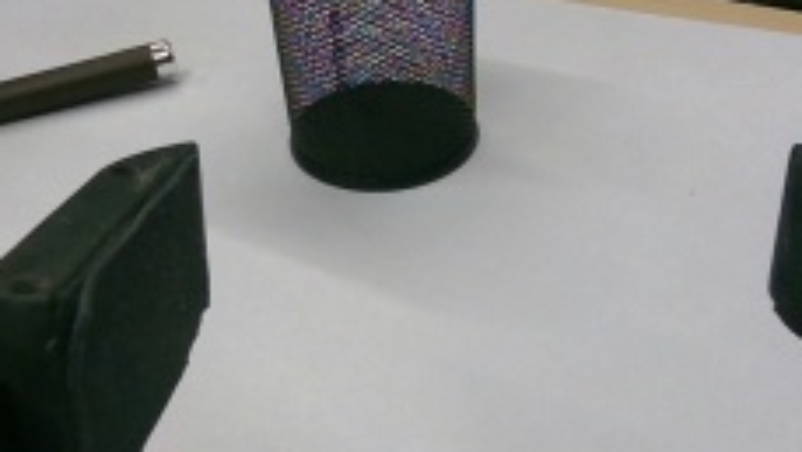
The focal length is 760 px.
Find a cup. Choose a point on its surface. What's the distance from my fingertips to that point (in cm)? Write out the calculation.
Where the fingertips would meet: at (482, 183), depth ~ 11.2 cm
Cup: at (383, 61), depth ~ 27.7 cm
Ahead = object depth - fingertip depth = 27.7 - 11.2 = 16.5 cm
Right of the fingertips ~ -2.3 cm
Down from the fingertips ~ -3.5 cm
Straight-line distance = sqrt(ahead**2 + right**2 + down**2) = sqrt(16.5**2 + (-2.3)**2 + (-3.5)**2) = 17.0 cm
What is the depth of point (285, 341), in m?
0.24
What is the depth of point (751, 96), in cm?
35.7
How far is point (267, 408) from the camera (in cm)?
22.1
